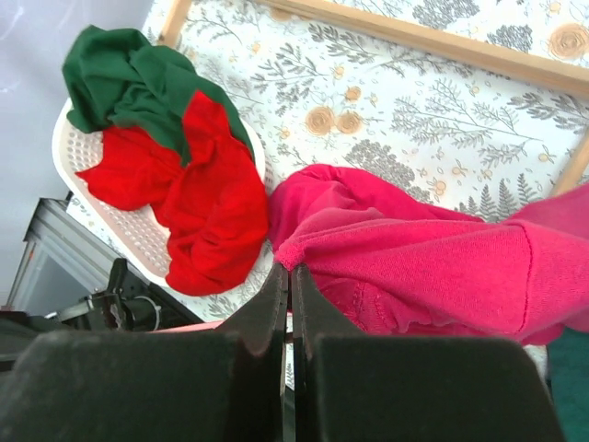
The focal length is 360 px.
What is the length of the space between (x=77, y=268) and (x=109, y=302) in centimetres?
21.9

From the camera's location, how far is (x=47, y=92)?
59.5 cm

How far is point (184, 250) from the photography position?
1.472 ft

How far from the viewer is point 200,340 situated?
0.113ft

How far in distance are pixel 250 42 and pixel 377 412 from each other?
58.6cm

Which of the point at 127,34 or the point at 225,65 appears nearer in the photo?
the point at 127,34

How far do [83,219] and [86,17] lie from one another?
340mm

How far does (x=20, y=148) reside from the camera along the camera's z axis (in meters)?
0.604

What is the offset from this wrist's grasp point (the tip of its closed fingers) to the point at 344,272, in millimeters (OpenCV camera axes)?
(23, 1, 7)

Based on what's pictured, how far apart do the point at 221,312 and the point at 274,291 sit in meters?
0.450

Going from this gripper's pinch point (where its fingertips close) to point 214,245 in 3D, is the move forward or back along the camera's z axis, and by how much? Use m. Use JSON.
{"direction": "forward", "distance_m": 0.274}

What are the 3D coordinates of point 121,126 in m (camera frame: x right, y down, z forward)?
(-0.257, -0.146, 0.532)

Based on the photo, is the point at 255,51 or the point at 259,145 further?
the point at 255,51

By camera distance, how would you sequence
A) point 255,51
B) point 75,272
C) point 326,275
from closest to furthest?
point 326,275
point 255,51
point 75,272

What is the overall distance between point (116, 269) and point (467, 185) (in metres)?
0.526

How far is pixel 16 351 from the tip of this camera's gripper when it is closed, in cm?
15.3

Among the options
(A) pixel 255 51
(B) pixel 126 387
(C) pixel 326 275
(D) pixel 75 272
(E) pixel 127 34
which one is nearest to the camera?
(B) pixel 126 387

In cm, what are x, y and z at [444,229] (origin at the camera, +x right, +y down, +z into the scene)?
(6.6, 0.2, 15.8)

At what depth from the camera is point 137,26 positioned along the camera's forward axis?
0.658 meters

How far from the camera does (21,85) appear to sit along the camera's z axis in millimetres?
561

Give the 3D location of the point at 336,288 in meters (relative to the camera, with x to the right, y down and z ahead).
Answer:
(0.019, 0.028, 0.162)

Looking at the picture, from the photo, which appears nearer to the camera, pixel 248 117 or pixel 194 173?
pixel 194 173

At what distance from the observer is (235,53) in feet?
1.789

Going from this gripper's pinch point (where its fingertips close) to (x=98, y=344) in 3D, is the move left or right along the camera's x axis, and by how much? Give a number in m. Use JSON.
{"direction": "left", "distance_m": 0.017}

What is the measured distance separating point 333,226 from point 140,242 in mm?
430

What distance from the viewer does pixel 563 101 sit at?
1.272ft

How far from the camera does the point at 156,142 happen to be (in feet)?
1.617
